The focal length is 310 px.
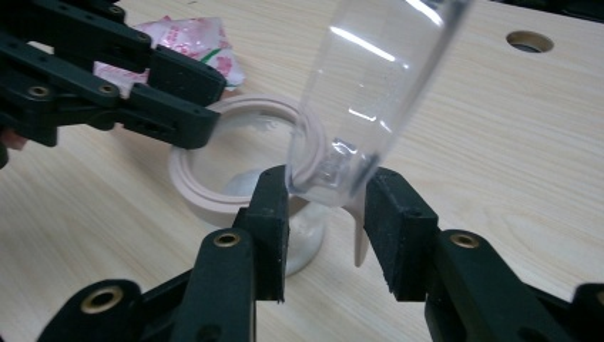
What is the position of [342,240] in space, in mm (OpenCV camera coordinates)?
(29, 49, 221)

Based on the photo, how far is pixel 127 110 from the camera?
0.14 metres

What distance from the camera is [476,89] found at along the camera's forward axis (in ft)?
1.03

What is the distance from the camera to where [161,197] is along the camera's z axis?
25.1 centimetres

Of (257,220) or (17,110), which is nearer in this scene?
(257,220)

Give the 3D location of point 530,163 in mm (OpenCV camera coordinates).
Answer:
(189, -6, 254)

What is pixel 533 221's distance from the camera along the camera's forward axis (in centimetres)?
22.2

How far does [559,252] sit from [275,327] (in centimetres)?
19.5

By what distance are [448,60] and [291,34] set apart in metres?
0.19

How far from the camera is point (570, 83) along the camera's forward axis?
31.4cm

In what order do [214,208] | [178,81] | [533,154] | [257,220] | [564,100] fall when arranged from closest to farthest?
[257,220] → [214,208] → [178,81] → [533,154] → [564,100]

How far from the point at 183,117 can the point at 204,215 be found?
4.7 cm

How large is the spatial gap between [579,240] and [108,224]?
342 mm

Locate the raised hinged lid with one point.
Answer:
(371,93)

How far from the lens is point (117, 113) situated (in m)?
0.14

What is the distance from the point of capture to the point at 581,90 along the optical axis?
0.31m

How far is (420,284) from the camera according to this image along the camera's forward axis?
0.08m

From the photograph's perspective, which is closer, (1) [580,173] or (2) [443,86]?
(1) [580,173]
